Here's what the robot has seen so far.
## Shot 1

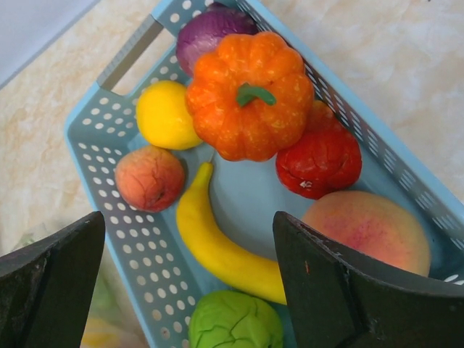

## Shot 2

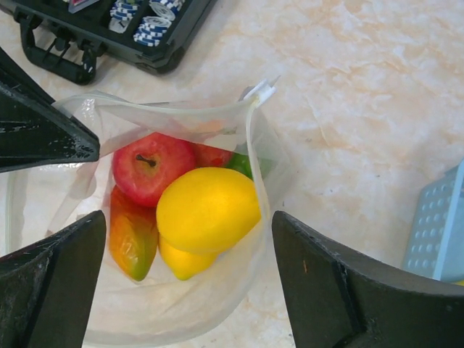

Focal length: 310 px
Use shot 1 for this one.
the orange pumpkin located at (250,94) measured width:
2.9 in
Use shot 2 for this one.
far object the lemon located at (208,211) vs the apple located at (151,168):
the apple
